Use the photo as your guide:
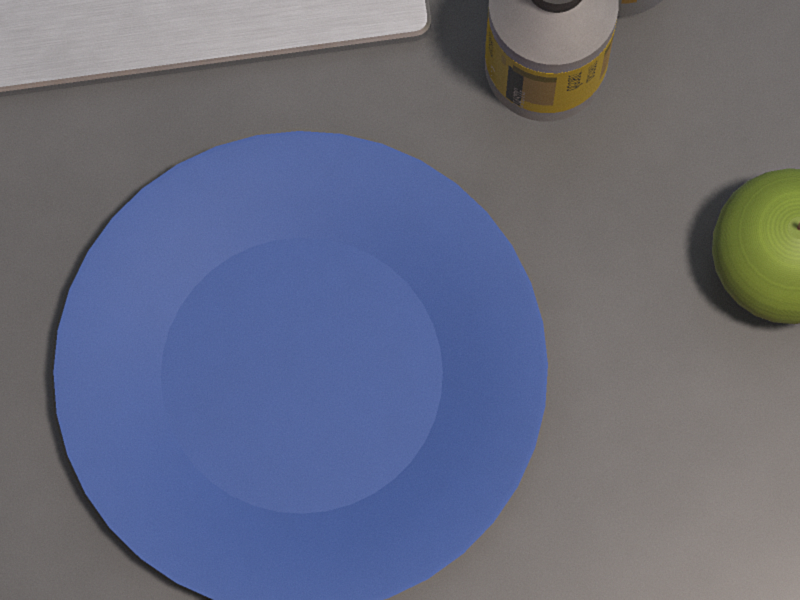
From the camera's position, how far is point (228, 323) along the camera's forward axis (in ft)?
5.010

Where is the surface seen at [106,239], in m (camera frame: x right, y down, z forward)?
(-0.148, -0.031, 1.523)

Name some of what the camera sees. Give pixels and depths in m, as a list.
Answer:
- plate (300, 370): 1.521 m

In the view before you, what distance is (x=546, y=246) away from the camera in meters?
1.540

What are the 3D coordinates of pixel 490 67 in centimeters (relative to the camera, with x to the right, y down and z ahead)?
(4.6, -11.8, 153.1)

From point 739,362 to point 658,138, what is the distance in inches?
4.90

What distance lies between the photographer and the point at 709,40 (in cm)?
156.5

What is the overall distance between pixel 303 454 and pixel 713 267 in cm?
23.0

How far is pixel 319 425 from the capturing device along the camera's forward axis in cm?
151.5

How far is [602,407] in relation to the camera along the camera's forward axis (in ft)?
4.987

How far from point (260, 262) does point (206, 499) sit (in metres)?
0.125

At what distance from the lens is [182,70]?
1.557 m

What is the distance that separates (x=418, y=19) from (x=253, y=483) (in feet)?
0.838

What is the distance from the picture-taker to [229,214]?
5.033 feet

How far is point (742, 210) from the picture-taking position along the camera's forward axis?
4.857 feet
